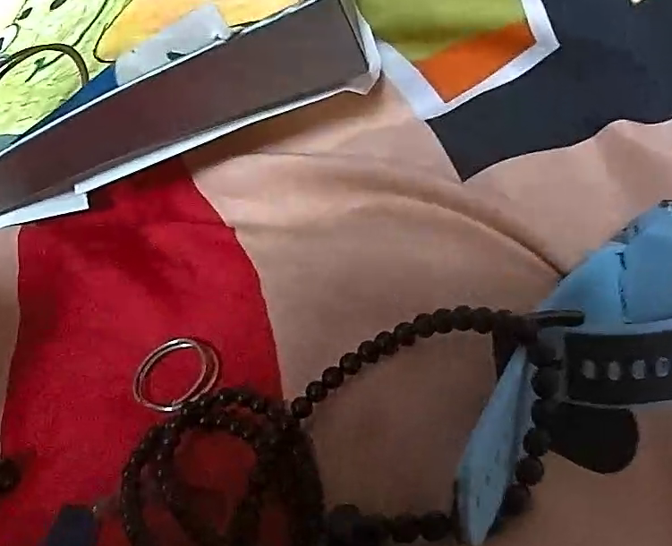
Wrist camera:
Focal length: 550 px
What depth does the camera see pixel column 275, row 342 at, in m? It's 0.17 m away.
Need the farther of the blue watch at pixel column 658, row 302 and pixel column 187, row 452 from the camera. The more distant is pixel column 187, row 452.
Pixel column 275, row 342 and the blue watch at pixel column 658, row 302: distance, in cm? The distance is about 11 cm.
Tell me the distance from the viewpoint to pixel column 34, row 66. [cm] The depth is 27 cm.
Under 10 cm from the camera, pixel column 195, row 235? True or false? false
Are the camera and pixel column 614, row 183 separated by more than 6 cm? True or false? true
